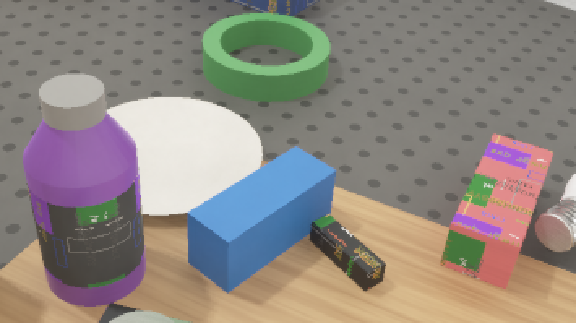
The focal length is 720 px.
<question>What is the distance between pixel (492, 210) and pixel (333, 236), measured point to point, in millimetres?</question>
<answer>approximately 94 millimeters</answer>
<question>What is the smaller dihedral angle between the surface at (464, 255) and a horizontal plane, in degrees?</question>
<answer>approximately 90 degrees</answer>
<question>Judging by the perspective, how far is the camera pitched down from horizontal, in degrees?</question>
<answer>approximately 38 degrees</answer>
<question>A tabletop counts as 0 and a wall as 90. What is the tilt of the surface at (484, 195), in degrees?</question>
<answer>approximately 0 degrees</answer>
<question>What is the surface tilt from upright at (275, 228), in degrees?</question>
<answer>approximately 0 degrees</answer>
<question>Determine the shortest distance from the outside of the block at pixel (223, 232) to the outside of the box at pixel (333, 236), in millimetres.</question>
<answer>approximately 4 millimeters</answer>
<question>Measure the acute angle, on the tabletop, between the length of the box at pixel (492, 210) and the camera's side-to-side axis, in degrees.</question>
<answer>approximately 64 degrees</answer>
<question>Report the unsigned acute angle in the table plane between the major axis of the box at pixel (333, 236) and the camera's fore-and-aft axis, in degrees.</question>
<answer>approximately 41 degrees</answer>
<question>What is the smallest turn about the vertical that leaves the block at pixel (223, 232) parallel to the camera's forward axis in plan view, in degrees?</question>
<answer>approximately 40 degrees</answer>
